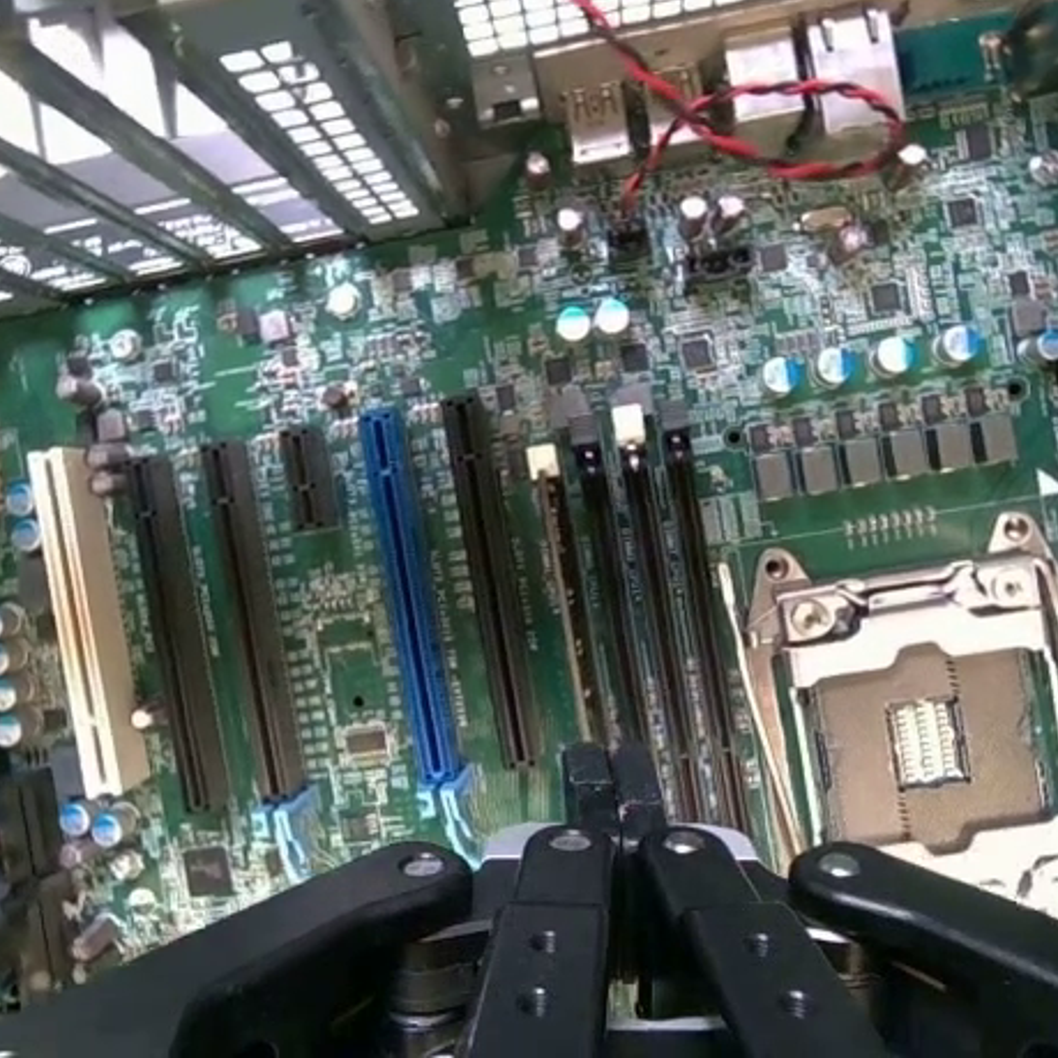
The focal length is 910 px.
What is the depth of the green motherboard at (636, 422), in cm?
21.8
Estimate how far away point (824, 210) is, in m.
0.21
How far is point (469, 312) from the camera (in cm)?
22.3
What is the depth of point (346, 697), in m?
0.23
